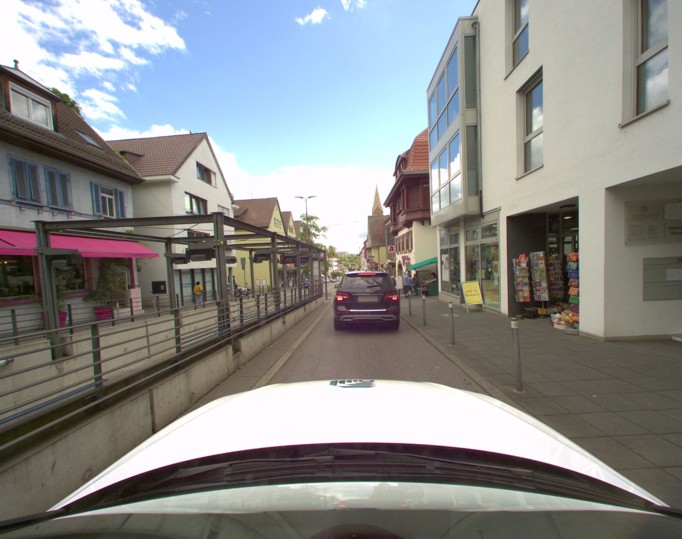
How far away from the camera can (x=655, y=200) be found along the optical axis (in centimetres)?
512

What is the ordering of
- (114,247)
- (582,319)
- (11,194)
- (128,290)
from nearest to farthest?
(582,319) → (11,194) → (114,247) → (128,290)

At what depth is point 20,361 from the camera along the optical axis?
4183 millimetres

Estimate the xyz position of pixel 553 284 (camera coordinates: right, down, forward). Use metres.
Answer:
(6.37, 0.45, 8.05)

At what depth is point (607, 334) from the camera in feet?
17.2

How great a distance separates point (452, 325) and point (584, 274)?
3342 millimetres

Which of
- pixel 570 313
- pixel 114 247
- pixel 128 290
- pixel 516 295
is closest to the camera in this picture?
pixel 570 313

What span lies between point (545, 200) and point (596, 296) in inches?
101

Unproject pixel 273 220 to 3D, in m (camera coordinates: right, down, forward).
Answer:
(-9.94, -7.14, 41.30)

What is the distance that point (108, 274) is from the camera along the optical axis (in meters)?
13.0

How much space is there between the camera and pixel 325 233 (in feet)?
81.4

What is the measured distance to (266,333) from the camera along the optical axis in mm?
5945

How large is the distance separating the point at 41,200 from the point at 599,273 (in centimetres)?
1794

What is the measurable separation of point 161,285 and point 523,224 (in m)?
20.6

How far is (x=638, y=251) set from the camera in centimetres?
515

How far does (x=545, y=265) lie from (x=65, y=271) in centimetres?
2221

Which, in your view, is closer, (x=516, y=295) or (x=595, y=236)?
(x=595, y=236)

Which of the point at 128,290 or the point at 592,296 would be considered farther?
the point at 128,290

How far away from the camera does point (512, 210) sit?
8022 mm

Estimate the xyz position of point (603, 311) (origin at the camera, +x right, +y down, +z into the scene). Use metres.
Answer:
(5.14, 0.82, 5.22)

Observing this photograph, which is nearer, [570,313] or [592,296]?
[592,296]

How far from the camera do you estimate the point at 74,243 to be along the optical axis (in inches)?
459

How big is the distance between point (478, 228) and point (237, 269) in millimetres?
34877
